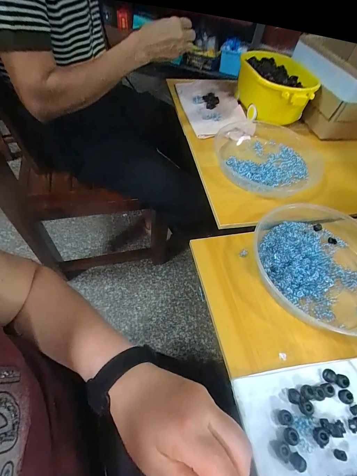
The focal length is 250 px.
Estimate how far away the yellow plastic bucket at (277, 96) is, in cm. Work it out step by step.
Opposite edges: (236, 85), (320, 85)
Physical size: about 23.1 cm
Apparent size = 320 - 236 = 84 px
Distance from the camera = focal length * physical size / apparent size = 250 * 23.1 / 84 = 68.8 cm
